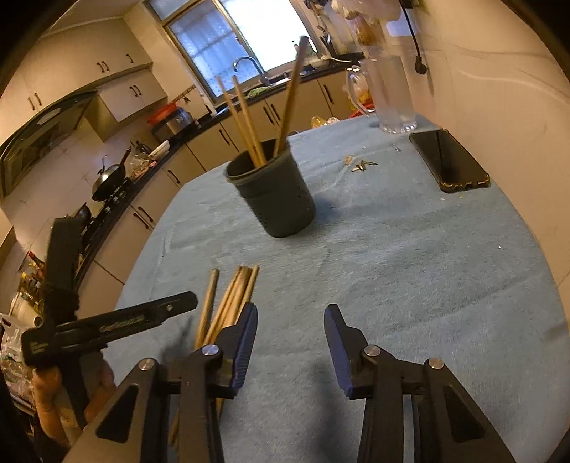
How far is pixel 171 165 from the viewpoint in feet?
4.23

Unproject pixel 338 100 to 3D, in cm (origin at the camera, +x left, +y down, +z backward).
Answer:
(-31.1, -95.9, -112.2)

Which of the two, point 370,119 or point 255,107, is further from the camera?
point 255,107

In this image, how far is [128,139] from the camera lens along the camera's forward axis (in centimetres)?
139.4

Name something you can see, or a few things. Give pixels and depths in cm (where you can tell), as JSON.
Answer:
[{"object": "glass jug", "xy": [392, 96]}, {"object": "black phone", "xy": [449, 160], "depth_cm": 22.3}]

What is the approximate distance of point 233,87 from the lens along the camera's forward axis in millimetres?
1603

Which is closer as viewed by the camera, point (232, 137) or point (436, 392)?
point (436, 392)

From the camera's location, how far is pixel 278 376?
0.17m

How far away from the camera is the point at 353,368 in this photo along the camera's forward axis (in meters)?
0.07

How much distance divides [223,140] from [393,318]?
5.380ft

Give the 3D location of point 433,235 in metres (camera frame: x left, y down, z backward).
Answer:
(-0.145, -0.016, -0.186)

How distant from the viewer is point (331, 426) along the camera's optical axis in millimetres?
122

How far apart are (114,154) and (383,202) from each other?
2053 mm

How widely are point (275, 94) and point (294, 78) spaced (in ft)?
4.28

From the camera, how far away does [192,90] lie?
150.4 centimetres

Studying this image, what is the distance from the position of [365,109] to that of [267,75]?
4.963ft

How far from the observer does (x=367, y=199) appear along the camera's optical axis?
0.26 metres

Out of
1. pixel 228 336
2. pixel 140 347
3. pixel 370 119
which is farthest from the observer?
pixel 370 119
